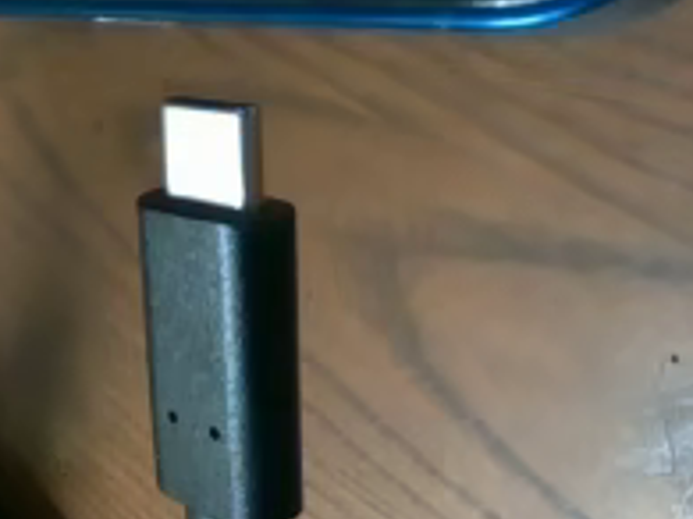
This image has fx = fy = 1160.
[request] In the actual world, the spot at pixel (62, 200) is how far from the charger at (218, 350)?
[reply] Around 34.3 centimeters.
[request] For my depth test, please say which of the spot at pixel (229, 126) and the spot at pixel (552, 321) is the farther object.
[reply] Farther: the spot at pixel (552, 321)
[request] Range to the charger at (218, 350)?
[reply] Somewhere near 8.8 centimeters.
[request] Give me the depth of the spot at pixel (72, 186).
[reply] Around 41.3 centimeters.
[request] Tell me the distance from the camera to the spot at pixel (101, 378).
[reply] It's 40.7 centimeters away.
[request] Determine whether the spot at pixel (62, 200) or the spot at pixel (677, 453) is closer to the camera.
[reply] The closer one is the spot at pixel (677, 453).
